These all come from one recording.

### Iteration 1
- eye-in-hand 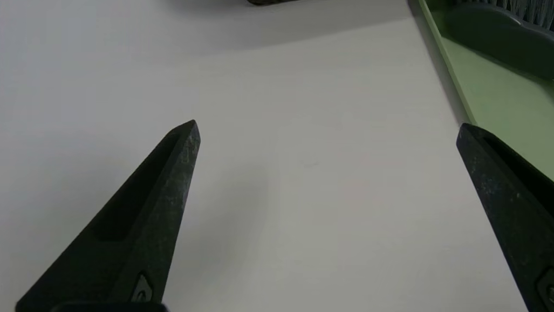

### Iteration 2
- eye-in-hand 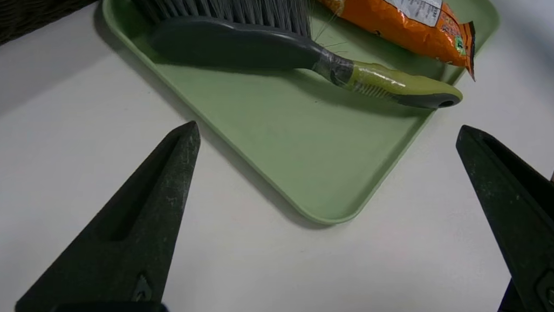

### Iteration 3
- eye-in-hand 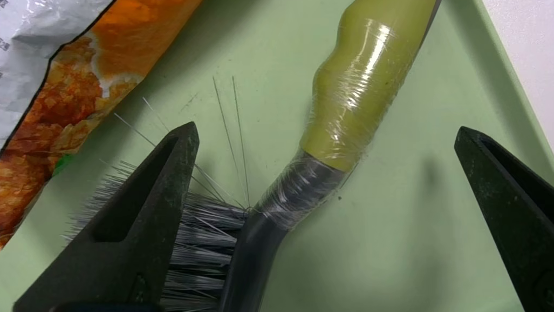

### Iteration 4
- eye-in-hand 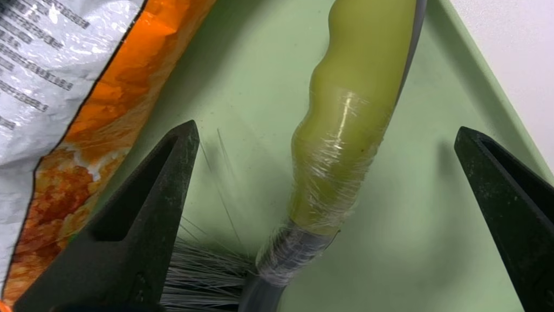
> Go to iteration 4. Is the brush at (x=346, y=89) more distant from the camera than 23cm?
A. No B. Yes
A
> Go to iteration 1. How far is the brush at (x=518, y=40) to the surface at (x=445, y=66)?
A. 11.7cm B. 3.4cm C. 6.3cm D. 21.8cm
C

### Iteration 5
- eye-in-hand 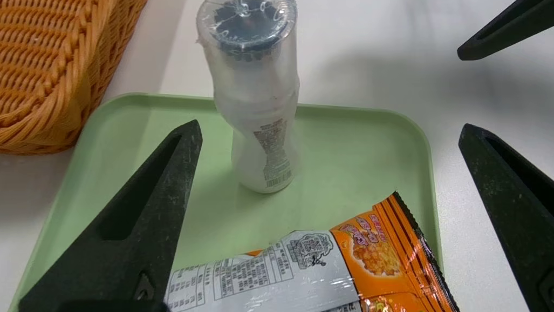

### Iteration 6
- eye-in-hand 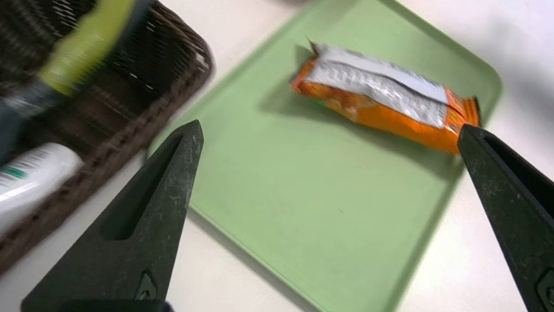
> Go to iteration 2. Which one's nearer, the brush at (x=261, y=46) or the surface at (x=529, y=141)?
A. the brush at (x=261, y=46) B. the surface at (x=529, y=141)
A
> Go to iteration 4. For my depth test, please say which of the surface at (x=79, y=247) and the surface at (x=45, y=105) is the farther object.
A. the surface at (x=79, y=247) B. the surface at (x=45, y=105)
B
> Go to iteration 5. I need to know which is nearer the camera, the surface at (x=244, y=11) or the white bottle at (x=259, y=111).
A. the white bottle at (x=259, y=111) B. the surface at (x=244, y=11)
B
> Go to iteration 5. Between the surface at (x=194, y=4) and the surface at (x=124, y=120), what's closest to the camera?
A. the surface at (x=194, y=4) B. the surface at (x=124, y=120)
B
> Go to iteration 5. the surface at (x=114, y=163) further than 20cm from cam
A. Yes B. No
A
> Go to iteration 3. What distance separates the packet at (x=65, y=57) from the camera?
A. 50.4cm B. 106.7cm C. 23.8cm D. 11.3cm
D
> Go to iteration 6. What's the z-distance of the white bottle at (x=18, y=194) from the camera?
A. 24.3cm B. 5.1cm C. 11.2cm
A
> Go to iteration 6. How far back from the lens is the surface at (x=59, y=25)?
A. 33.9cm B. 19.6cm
A
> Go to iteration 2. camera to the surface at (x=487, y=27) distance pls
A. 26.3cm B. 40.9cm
B
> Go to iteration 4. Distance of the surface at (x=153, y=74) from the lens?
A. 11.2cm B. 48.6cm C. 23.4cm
A
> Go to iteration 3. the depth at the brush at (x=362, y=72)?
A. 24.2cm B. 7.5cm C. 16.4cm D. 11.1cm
D
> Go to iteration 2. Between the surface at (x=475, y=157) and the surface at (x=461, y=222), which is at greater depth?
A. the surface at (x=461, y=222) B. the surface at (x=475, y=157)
A
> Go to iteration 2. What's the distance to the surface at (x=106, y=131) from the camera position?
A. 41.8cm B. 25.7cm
B
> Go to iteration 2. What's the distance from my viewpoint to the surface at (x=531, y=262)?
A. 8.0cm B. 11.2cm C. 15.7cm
A
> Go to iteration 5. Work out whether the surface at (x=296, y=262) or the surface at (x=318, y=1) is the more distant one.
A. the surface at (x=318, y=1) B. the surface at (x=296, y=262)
A
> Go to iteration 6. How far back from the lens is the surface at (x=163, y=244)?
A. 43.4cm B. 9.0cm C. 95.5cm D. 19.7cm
B
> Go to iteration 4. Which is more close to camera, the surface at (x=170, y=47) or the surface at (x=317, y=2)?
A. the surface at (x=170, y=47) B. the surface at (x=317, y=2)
A
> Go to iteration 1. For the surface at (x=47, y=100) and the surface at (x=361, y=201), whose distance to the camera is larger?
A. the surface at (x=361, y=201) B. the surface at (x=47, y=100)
B
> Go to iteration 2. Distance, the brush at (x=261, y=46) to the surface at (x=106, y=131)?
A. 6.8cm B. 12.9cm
B
